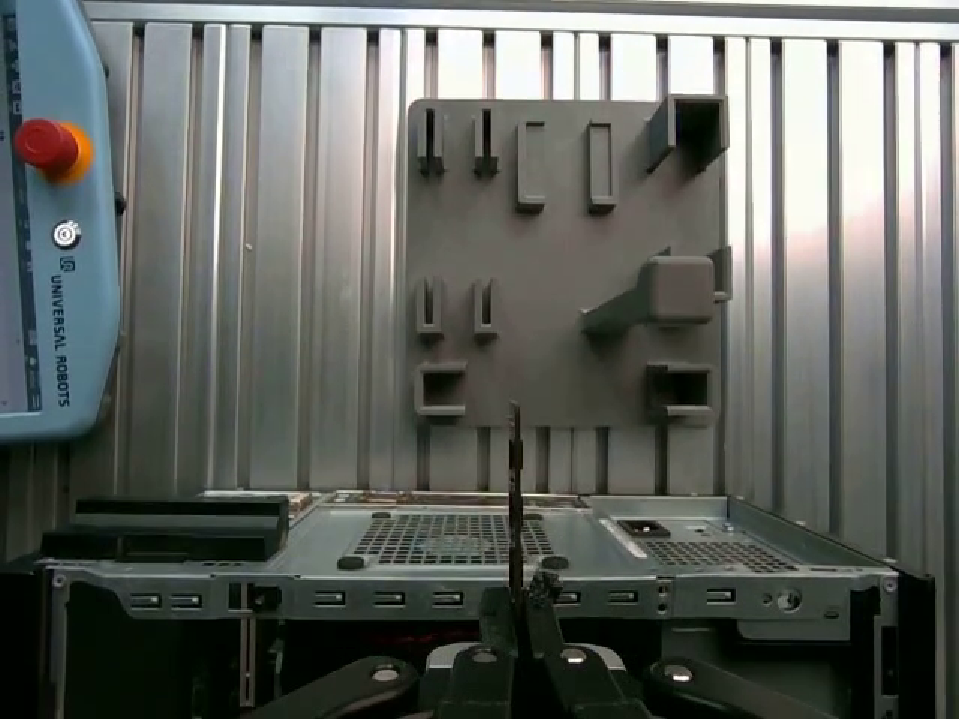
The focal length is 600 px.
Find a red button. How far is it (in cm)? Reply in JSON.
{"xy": [45, 143], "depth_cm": 33.4}
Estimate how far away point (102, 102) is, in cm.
35.9
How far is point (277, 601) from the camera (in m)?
0.220
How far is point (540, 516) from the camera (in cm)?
32.6
